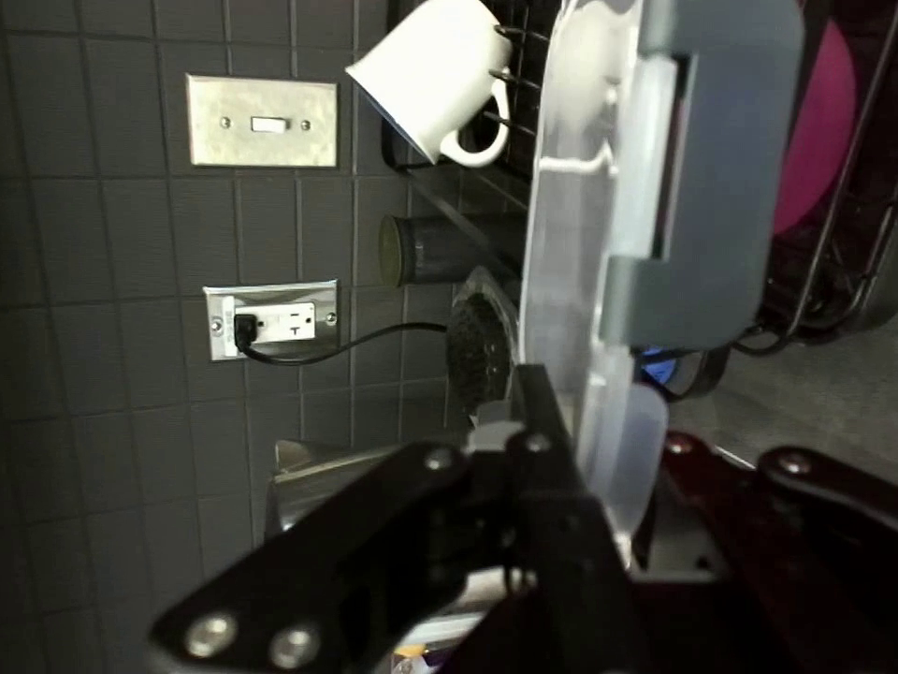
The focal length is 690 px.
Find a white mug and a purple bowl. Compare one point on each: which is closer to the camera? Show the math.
White mug: at (435, 75), depth ≈ 46.9 cm
Purple bowl: at (818, 130), depth ≈ 23.2 cm
Comparison: 23.2 < 46.9
Answer: purple bowl
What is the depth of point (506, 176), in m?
0.518
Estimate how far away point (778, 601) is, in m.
0.080
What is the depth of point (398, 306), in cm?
64.0
